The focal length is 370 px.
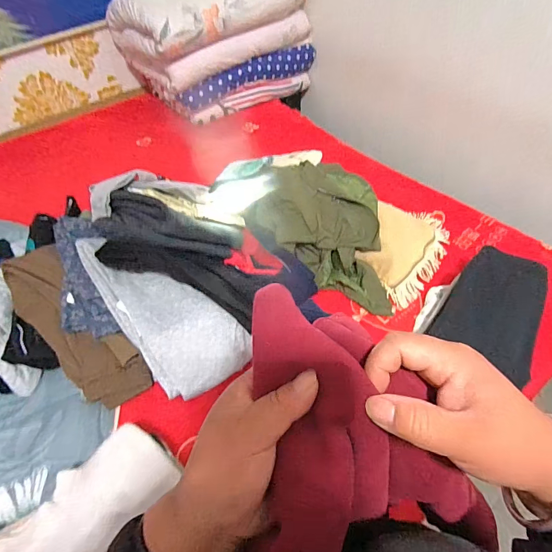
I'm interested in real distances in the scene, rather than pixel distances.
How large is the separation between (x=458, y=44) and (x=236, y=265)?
4.468 ft

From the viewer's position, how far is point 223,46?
142.5 centimetres

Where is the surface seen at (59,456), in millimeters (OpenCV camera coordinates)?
(-401, 336, 703)

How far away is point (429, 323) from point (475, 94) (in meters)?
1.261

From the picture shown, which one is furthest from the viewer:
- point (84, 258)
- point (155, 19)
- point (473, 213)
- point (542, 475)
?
point (155, 19)

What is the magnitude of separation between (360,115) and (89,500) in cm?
194.5

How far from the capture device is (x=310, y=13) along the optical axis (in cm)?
173.1

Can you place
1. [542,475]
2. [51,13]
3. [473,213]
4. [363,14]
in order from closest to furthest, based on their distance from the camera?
[542,475] → [473,213] → [51,13] → [363,14]

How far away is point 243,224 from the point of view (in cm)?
94.9

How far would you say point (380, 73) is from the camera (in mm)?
1796

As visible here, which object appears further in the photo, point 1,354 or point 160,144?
point 160,144

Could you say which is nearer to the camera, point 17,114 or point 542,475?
point 542,475

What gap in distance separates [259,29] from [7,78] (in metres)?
1.004

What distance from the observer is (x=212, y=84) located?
1.493m

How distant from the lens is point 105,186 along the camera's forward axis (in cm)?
91.3

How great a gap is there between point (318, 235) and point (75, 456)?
709 millimetres

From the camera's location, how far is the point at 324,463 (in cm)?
20.5

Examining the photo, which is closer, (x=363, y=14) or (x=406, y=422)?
(x=406, y=422)

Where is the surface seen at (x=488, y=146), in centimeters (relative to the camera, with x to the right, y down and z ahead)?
(95.8, -58.1, 162.8)

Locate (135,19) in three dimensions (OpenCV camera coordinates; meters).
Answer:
(-0.493, -0.910, 1.355)

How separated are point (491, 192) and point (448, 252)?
999 millimetres

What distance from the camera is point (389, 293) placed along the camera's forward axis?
910 millimetres

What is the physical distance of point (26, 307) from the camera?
798 millimetres
